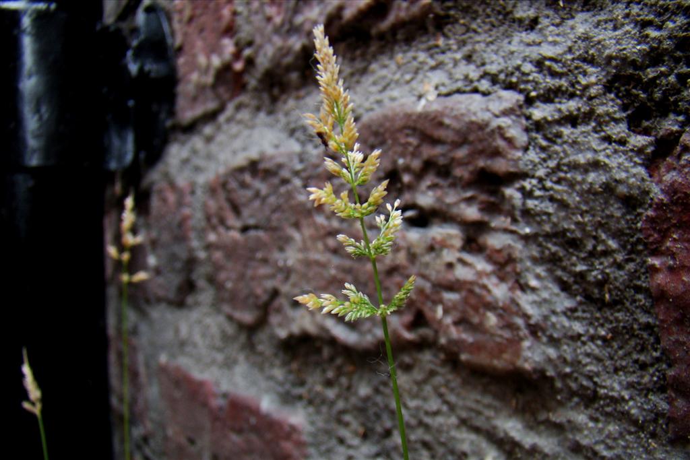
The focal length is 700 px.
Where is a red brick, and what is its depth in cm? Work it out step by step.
Pixel: (438, 249)
Edges: (211, 252), (510, 221)
Span in pixels = √((510 - 211)² + (252 - 221)²) = 301 px
Physical span ≈ 17.0 cm
Distance = focal length × physical span / span in pixels = 700 × 17.0 / 301 = 39.5 cm
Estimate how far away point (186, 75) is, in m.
0.561
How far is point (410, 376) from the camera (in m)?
0.410
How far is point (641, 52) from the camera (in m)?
0.341
